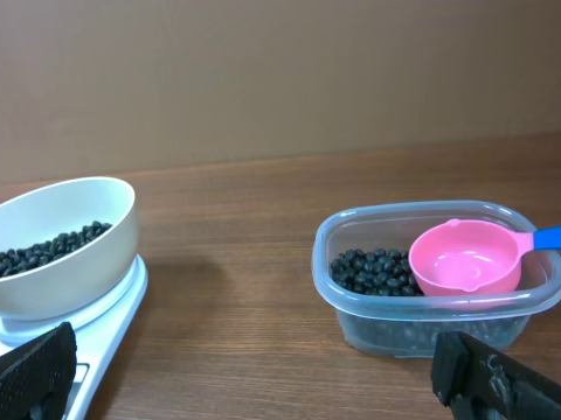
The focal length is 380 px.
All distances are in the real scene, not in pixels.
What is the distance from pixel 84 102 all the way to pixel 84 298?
427 mm

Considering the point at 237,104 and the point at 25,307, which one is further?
the point at 237,104

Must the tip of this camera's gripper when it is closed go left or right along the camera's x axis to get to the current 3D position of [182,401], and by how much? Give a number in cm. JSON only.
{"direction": "left", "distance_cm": 6.7}

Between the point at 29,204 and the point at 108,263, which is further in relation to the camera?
the point at 29,204

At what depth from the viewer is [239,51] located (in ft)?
1.810

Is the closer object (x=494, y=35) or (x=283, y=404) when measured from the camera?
(x=283, y=404)

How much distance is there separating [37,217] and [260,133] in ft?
1.137

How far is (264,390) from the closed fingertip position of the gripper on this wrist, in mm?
207

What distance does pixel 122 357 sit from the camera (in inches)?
12.45

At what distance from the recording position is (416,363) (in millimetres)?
283

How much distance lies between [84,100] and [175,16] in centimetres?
21.3

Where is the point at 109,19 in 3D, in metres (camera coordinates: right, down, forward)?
(-0.252, -0.281, 0.540)

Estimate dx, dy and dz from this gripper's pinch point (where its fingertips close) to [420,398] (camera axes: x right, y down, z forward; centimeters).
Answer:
(9.9, 9.3, 16.5)

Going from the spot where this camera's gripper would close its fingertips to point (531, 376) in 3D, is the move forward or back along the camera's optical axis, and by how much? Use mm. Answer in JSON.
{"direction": "back", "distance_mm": 23}

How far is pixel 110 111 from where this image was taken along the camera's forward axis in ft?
2.017

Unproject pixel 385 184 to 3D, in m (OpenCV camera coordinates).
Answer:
(0.138, -0.033, 0.510)

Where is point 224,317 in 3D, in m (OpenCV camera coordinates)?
(-0.051, 0.098, 0.342)

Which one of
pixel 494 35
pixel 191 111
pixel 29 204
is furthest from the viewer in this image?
pixel 191 111

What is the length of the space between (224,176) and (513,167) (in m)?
0.400

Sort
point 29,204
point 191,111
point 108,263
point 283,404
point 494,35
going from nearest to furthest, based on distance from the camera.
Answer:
point 283,404 → point 108,263 → point 29,204 → point 494,35 → point 191,111

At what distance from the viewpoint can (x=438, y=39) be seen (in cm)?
52.5

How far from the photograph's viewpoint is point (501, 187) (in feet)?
1.543

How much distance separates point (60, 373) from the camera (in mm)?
85

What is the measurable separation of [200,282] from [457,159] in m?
0.393

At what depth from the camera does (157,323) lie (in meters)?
0.346

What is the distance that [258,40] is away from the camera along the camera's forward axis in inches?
21.31

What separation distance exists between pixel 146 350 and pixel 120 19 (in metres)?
0.473
